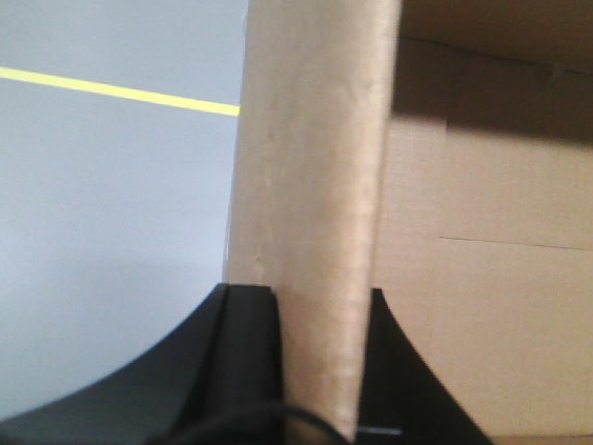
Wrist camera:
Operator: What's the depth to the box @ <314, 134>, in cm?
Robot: approximately 9.5 centimetres
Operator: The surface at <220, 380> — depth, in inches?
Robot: approximately 3.2 inches
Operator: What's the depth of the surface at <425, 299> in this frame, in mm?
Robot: approximately 344 millimetres
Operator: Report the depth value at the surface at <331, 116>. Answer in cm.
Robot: approximately 8.8 centimetres
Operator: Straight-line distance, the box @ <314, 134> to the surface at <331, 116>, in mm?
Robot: approximately 8 millimetres
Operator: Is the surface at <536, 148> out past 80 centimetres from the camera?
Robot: no
